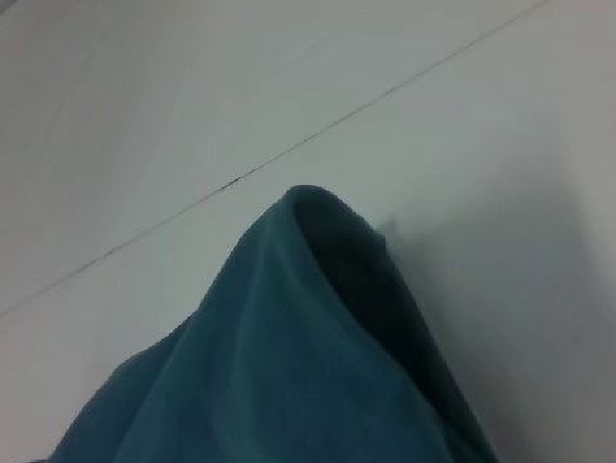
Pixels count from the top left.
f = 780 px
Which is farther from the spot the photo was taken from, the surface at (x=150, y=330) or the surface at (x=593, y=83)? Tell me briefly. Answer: It's the surface at (x=150, y=330).
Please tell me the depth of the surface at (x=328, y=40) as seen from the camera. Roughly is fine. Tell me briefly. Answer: It's 0.49 m away.
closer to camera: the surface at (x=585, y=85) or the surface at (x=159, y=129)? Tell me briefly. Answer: the surface at (x=585, y=85)
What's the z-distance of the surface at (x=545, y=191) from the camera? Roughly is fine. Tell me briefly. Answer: About 0.32 m from the camera.
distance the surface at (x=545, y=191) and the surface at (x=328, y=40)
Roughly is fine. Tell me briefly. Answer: Estimated: 0.21 m.
